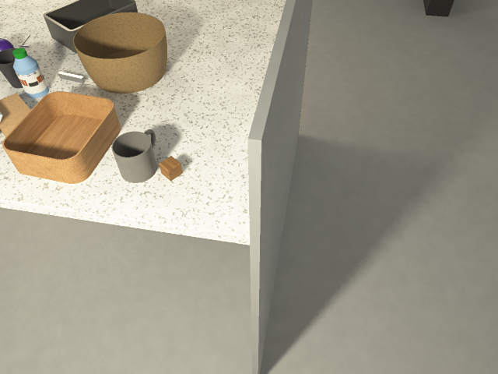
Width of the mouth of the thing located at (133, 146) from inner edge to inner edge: 7.6 cm
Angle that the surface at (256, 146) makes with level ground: 90°
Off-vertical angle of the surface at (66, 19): 0°
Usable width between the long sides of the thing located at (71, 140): 17.4 cm
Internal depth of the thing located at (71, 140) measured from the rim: 6.8 cm
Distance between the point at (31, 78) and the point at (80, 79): 12.1 cm
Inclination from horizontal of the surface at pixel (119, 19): 88°
